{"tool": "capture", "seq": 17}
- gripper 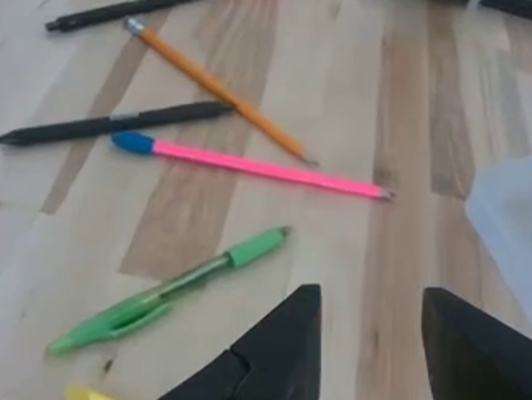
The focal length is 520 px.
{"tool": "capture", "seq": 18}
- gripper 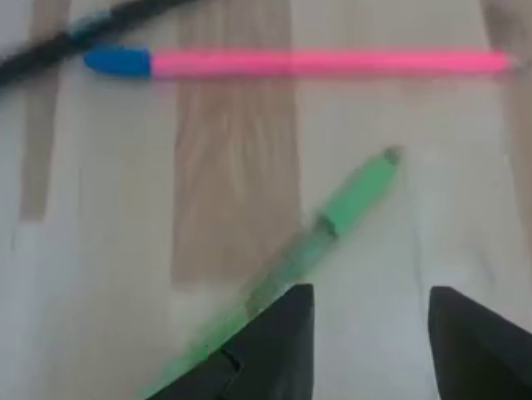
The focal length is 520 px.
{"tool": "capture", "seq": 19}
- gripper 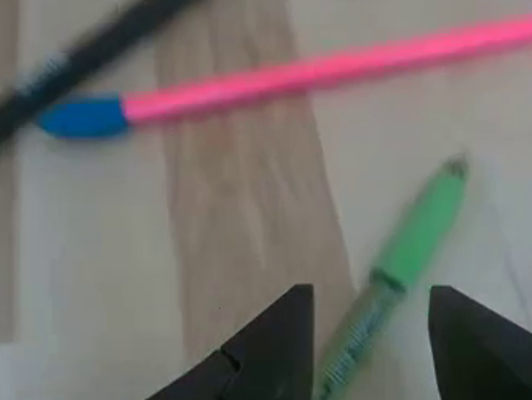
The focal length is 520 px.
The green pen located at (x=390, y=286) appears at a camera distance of 13.1 cm.
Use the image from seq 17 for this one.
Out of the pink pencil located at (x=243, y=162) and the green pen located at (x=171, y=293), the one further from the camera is the pink pencil.
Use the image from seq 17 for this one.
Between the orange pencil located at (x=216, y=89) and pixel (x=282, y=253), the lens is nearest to pixel (x=282, y=253).
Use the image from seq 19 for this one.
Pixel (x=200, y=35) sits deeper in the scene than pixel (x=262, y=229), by 3.0 cm.
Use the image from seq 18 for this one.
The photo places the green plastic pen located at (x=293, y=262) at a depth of 18.2 cm.
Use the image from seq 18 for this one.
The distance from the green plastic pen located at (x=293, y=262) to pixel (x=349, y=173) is 4.3 cm.
